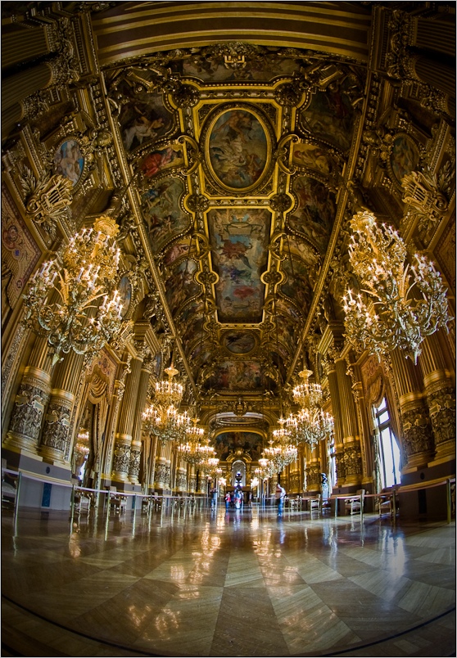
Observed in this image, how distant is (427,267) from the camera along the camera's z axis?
19.0 ft

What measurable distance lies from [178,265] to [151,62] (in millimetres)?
8468

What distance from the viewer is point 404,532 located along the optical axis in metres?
5.11

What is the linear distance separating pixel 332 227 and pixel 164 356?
31.7ft

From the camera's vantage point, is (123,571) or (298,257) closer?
(123,571)

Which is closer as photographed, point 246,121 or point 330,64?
point 330,64

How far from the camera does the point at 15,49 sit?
19.2ft

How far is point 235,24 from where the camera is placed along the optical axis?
7348 millimetres

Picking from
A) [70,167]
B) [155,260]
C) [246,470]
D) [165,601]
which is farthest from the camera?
[246,470]

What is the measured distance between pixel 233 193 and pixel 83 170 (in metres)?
5.53

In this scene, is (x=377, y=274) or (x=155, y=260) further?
(x=155, y=260)

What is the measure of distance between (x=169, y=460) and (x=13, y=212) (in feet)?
49.5

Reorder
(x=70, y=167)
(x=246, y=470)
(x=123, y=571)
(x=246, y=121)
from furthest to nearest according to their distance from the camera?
(x=246, y=470) > (x=246, y=121) > (x=70, y=167) > (x=123, y=571)

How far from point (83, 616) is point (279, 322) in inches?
794

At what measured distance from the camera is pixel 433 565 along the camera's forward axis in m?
2.77

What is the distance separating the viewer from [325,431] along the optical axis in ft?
39.2

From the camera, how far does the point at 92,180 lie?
9.34 meters

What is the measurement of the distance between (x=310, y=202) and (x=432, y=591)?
12207 mm

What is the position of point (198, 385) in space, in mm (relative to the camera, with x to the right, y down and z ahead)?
(-2163, 4060, 26906)

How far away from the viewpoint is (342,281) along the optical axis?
1245 cm

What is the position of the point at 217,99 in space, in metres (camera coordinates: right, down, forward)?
(-0.29, -6.09, 9.86)

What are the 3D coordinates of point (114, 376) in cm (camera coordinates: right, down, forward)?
(-393, 162, 1278)

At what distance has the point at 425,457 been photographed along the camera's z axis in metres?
7.69
